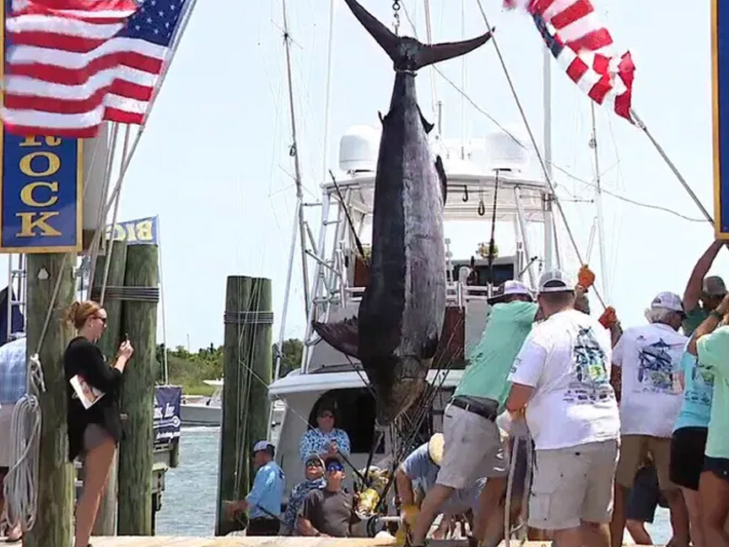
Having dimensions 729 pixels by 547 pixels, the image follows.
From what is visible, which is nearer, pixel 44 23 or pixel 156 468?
pixel 44 23

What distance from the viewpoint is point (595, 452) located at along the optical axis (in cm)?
455

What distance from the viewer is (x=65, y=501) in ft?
20.3

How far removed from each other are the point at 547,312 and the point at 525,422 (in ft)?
1.49

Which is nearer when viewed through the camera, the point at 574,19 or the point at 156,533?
the point at 574,19

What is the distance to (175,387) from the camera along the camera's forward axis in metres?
17.1

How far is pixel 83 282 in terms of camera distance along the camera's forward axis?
21.8 ft

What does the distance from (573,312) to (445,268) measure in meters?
1.83

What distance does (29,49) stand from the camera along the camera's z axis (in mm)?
6050

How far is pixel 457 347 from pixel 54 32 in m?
3.70

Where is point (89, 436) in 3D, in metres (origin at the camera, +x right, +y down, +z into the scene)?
(-1.21, 0.72, 5.78)

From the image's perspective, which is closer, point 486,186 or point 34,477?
point 34,477

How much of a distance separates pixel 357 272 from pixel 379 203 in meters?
5.04

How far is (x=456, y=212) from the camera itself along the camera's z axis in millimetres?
11749

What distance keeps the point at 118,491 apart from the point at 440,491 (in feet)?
13.8

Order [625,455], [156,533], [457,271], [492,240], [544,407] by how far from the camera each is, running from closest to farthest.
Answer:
[544,407] < [625,455] < [492,240] < [457,271] < [156,533]

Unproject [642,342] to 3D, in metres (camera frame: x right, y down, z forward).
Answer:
(1.17, 0.29, 5.36)

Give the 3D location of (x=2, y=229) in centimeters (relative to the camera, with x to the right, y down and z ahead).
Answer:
(-171, -21, 619)

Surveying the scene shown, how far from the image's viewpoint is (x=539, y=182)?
447 inches

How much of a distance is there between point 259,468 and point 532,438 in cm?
512

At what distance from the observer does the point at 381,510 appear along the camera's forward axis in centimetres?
897

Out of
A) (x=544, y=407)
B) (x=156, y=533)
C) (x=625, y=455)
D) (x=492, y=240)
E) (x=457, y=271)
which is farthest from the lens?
(x=156, y=533)

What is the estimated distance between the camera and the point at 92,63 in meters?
6.07
